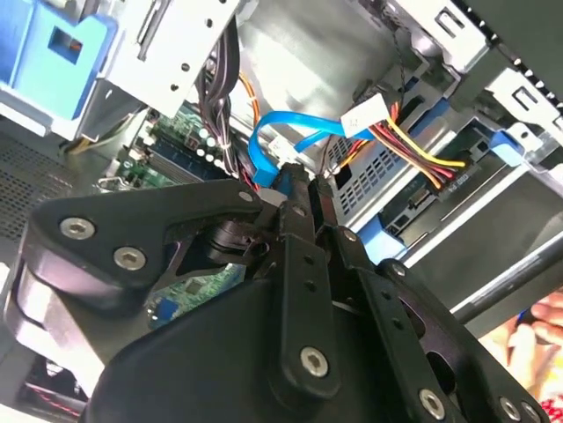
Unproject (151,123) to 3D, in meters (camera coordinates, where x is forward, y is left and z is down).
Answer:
(0.301, 0.111, -0.075)

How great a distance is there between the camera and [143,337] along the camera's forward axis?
0.202 ft

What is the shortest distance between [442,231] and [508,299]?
0.177 feet

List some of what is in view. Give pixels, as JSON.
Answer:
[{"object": "blue disk wire", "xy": [300, 119]}]

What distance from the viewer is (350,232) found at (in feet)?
0.421

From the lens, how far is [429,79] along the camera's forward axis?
226mm

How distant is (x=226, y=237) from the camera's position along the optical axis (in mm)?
108

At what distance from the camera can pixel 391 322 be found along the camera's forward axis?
82 mm

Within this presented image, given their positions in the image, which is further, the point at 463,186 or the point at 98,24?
the point at 463,186

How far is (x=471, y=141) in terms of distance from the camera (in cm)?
17.1

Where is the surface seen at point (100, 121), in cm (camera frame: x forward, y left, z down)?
(18.0, 9.3, -4.6)

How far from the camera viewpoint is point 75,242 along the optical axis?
0.066 meters

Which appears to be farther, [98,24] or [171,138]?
[171,138]

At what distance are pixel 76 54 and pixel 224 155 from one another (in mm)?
123

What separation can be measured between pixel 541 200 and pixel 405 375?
0.201 m

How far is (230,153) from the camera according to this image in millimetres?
252

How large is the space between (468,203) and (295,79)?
0.180m

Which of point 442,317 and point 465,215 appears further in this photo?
point 465,215
